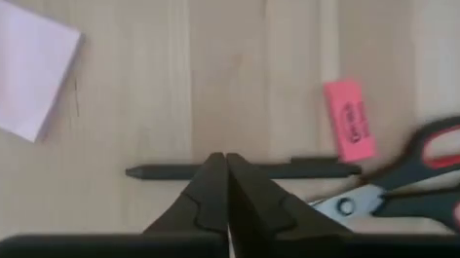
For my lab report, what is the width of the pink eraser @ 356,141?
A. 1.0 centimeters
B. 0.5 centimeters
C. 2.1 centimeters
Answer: C. 2.1 centimeters
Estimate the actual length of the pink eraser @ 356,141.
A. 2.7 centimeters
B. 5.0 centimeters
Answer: B. 5.0 centimeters
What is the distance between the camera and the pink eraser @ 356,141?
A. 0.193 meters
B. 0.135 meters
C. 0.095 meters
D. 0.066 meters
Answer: A. 0.193 meters
